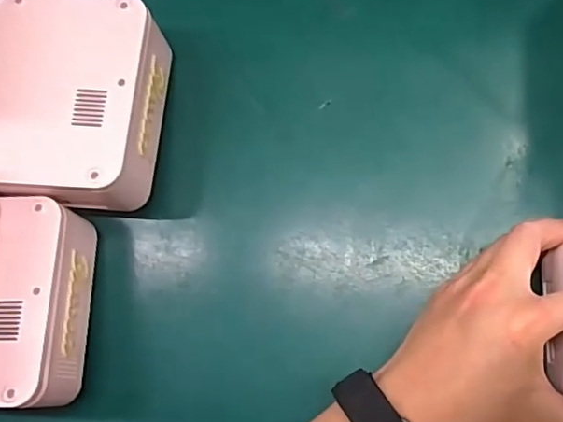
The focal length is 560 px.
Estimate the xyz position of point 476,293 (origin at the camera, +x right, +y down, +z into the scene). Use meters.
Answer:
(0.102, 0.043, 0.276)

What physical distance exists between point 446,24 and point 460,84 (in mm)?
43

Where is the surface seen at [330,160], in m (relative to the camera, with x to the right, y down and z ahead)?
(0.036, -0.033, 0.391)

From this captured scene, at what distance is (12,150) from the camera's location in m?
0.367

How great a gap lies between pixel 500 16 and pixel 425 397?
0.866ft

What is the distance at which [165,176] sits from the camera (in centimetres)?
40.4

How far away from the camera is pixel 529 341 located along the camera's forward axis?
258 millimetres

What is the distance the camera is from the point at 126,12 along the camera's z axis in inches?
14.94

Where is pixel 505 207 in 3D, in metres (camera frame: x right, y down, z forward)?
(0.149, -0.002, 0.354)

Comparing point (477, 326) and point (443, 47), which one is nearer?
point (477, 326)

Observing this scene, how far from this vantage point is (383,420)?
27.1 centimetres

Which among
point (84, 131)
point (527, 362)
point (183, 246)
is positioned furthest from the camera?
point (183, 246)

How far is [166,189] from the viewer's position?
0.404m

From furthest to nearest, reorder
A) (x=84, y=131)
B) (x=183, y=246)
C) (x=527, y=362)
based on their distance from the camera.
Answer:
(x=183, y=246) > (x=84, y=131) > (x=527, y=362)

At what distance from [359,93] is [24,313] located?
0.253 meters

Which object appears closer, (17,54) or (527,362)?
(527,362)

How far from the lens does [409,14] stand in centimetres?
39.6

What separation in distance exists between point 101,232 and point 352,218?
17.4 cm

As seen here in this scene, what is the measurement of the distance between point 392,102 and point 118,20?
0.179 metres

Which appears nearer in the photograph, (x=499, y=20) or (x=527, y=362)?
(x=527, y=362)

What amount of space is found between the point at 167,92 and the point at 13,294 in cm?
16.3

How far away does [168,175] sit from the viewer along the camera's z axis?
0.403m

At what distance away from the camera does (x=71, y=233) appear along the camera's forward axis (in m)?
0.373
